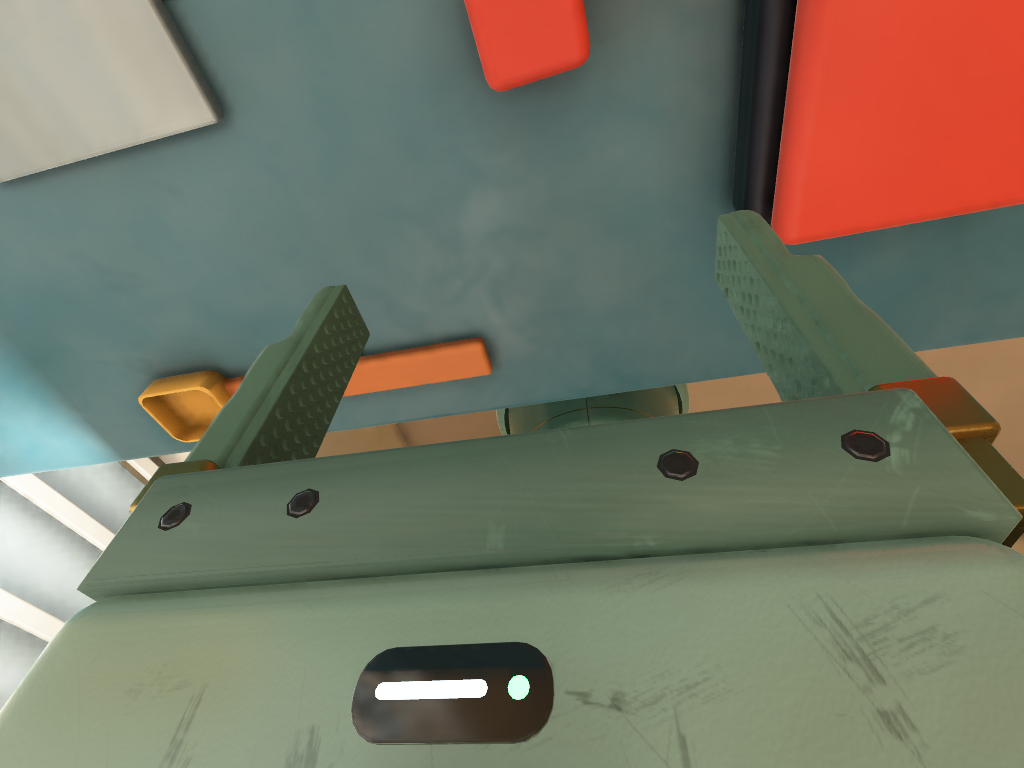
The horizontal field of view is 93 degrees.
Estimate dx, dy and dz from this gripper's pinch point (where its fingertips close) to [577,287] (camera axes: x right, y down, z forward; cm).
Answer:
(2.9, -1.7, 9.6)

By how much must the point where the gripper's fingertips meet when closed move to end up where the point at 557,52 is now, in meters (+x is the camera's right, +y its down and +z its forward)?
(0.010, -0.072, 0.003)

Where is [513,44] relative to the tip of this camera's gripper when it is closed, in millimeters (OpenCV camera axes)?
(-4, -74, 2)

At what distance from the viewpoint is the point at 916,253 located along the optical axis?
0.226m

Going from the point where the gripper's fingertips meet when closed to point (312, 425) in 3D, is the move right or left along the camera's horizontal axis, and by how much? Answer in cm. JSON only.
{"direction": "left", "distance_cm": 5.5}

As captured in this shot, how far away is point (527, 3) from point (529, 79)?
2.0cm

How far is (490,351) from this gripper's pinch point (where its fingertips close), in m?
0.127

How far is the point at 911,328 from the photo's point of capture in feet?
0.829

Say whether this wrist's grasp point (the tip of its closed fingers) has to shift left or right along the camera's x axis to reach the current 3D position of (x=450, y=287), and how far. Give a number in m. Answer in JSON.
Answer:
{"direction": "left", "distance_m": 0.036}

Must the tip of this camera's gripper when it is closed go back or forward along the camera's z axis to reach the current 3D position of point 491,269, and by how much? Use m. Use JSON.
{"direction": "forward", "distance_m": 0.092}

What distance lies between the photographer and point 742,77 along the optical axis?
17.7cm

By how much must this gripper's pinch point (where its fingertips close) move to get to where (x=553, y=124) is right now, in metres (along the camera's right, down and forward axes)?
(0.013, -0.073, 0.048)

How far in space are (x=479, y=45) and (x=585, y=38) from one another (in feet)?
0.109

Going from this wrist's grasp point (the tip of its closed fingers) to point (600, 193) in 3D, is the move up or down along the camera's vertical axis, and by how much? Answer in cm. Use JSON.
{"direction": "up", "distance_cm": 5.2}

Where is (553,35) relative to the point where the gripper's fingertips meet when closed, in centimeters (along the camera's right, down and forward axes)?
(0.8, -7.5, 0.0)

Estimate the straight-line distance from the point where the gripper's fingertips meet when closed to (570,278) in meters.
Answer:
0.098

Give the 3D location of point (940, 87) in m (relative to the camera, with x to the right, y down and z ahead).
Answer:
(0.128, -0.089, 0.145)

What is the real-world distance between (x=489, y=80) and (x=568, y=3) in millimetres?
31

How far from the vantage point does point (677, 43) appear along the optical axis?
178 millimetres

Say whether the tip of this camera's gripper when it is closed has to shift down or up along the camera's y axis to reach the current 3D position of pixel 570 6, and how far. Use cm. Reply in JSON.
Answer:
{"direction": "up", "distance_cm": 8.0}
